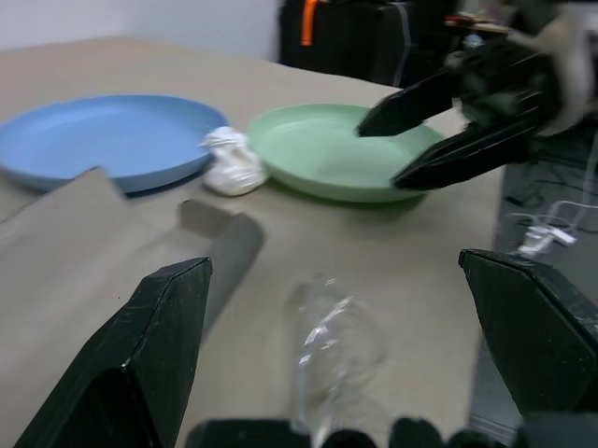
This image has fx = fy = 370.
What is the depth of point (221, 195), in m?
0.29
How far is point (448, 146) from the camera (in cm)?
20.6
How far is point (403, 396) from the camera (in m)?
0.17
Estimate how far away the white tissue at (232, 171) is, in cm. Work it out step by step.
Physical span: about 5.8 cm
Endpoints: (208, 135), (246, 192)
Span in pixels = sqrt((246 - 208)^2 + (192 - 135)^2) = 69 px
Depth = focal length * physical span / span in pixels = 370 * 5.8 / 69 = 31.1 cm
